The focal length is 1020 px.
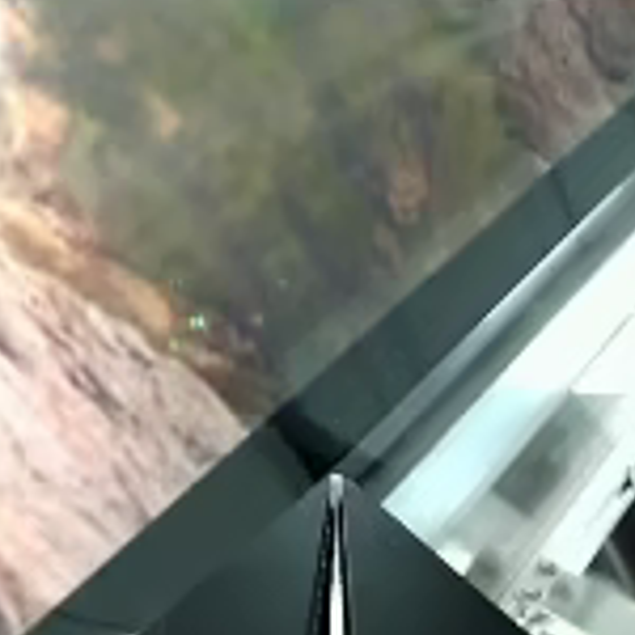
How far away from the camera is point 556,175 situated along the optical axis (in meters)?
0.647

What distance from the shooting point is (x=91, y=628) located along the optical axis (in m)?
0.413

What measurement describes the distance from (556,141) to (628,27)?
12.1cm

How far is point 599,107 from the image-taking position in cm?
68.1

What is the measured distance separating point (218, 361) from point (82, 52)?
0.144m

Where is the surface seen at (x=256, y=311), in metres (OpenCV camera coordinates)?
(-0.029, -0.003, 0.478)

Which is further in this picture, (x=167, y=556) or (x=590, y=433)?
(x=590, y=433)

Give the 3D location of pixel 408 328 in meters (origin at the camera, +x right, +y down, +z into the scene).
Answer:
(0.049, 0.006, 0.547)

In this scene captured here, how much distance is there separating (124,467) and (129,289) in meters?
0.075

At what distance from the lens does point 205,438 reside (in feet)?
1.492

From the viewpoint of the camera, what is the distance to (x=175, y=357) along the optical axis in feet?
1.469

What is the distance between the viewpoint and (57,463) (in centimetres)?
40.6

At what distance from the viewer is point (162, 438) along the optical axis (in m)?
0.441

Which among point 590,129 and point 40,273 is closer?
point 40,273

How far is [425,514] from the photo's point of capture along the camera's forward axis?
514 millimetres

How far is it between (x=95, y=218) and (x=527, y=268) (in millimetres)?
296

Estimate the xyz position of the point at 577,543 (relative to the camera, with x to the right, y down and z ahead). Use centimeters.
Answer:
(14.6, 12.7, 56.3)

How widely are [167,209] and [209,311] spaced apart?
5.1cm

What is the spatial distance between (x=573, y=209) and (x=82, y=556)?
392 mm

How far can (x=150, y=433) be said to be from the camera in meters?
0.436
